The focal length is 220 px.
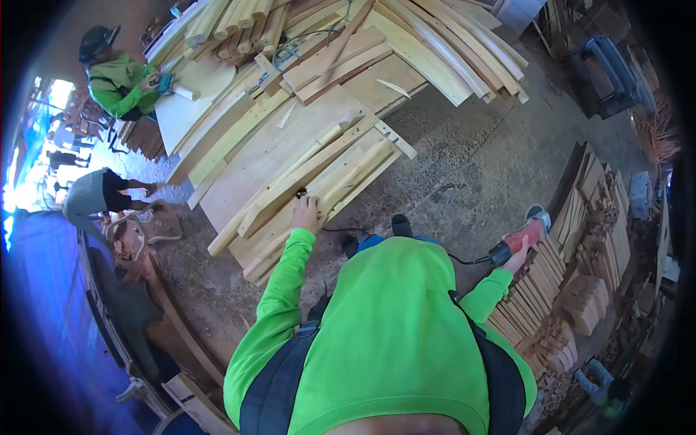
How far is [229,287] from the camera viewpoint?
1613mm

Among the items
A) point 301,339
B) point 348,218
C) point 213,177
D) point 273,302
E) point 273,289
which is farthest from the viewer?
point 348,218

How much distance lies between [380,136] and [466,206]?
1003mm

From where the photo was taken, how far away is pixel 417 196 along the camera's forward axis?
142.5 cm

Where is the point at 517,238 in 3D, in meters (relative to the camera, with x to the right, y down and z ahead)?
(0.444, 0.074, 0.452)

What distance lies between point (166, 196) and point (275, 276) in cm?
208.7

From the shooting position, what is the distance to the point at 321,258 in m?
1.505

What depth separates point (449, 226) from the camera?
137.5cm

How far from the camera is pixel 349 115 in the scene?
2.236 feet

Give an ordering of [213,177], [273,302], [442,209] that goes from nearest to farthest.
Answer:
[273,302] → [213,177] → [442,209]

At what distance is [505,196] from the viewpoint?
4.281 ft

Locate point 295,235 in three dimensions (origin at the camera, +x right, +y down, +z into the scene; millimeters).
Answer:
(-137, 68, 583)

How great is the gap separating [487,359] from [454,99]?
0.803 metres

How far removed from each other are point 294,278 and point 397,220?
3.329ft

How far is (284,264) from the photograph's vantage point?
524mm

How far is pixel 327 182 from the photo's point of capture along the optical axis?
27.27 inches

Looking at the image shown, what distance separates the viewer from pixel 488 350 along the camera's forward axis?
7.69 inches

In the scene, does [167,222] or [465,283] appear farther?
[167,222]

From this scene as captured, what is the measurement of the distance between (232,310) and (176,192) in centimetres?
124.8

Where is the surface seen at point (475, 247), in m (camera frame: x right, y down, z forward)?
(0.888, 0.259, 1.344)

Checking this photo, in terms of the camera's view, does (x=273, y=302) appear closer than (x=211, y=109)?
Yes

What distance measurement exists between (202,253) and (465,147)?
2.289m
